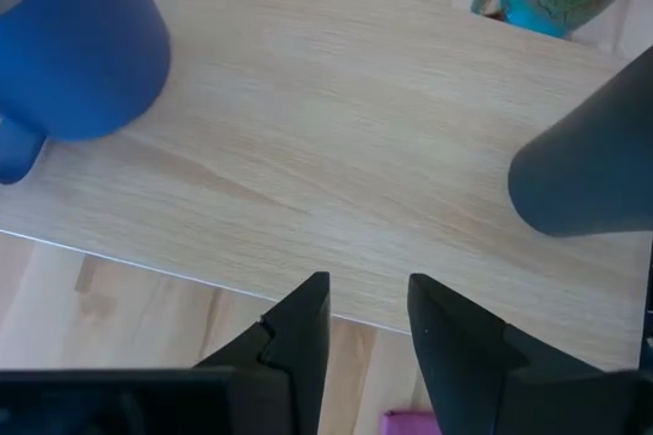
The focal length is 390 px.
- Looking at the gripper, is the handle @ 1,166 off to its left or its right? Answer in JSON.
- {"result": "left"}
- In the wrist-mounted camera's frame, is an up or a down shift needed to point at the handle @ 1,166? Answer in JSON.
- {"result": "up"}
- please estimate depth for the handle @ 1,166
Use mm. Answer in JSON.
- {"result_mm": 190}
